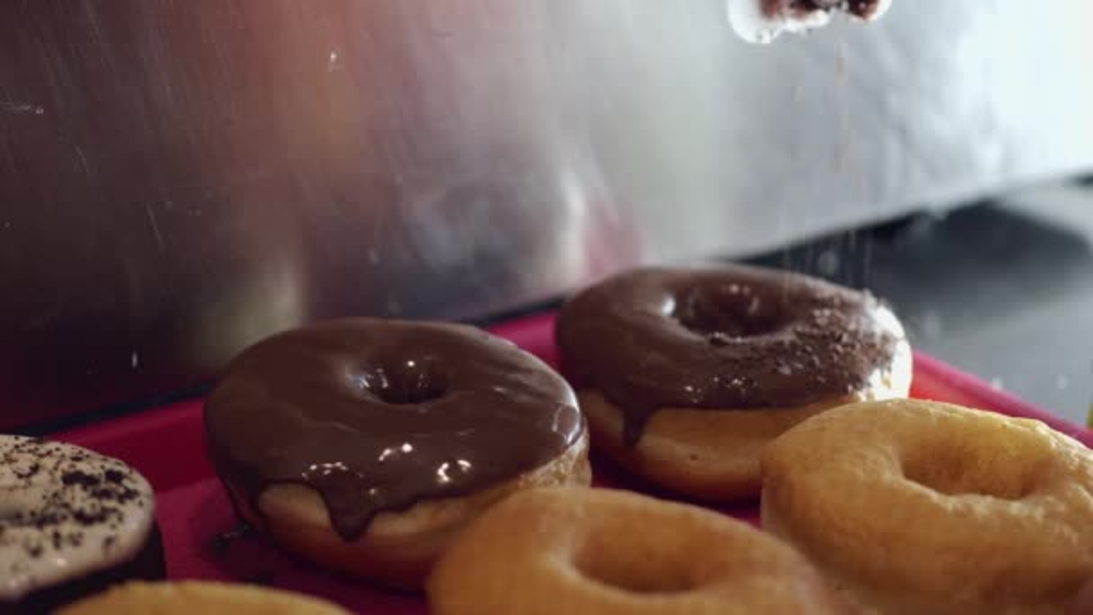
From this photo, how wide is the donut at pixel (385, 437)?
Answer: ~93 mm
Camera-to-donut at pixel (385, 437) range?
Answer: ~445 mm
